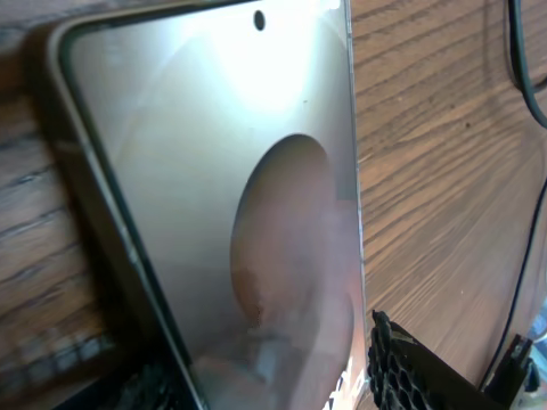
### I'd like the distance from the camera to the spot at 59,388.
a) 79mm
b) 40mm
a) 79mm

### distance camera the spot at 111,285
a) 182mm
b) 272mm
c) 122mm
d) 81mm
d) 81mm

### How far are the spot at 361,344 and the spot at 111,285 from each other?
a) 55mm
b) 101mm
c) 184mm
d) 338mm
b) 101mm

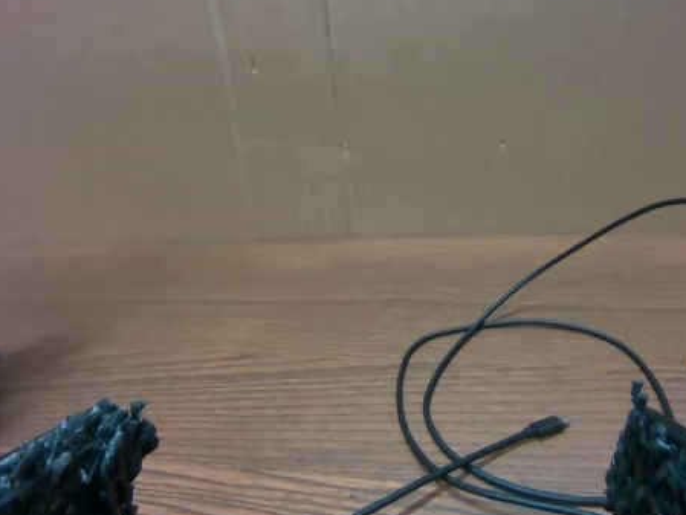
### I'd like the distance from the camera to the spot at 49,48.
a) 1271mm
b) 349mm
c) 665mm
c) 665mm

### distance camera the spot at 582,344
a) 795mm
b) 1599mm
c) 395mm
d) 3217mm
c) 395mm

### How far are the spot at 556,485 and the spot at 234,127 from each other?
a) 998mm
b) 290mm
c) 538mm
c) 538mm

